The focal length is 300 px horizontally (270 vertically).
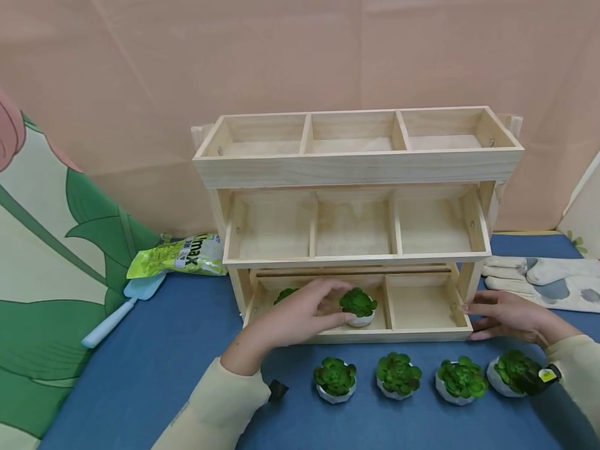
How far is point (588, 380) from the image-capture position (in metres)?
0.330

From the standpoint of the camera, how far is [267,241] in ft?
1.695

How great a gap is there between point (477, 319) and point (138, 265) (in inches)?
27.80

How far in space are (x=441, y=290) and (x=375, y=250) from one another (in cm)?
21.2

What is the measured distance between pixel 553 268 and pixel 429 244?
14.30 inches

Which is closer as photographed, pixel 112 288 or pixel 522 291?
pixel 522 291

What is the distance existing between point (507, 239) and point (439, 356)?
0.384 metres

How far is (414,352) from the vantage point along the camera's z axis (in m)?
0.501

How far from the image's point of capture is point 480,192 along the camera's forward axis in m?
0.439

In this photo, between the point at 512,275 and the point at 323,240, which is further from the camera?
the point at 512,275

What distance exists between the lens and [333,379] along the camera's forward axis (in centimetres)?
44.9

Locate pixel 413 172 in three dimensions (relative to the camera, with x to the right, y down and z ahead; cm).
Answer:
(14.5, -7.5, 36.4)

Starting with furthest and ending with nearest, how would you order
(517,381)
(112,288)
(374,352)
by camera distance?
(112,288), (374,352), (517,381)

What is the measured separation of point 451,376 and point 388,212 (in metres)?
0.298

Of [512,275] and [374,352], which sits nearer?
[374,352]

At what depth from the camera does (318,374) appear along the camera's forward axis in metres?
0.455

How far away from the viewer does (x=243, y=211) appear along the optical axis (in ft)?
1.733

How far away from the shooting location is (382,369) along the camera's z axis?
0.453 metres

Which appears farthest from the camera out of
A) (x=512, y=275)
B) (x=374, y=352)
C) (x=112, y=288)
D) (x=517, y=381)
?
(x=112, y=288)

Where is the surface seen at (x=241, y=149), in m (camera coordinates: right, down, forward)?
(-0.090, -0.132, 0.481)

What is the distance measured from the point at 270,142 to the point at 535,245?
2.195ft

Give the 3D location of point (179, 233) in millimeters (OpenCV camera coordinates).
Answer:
(-295, 24, 782)

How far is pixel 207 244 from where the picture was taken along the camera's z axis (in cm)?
71.3
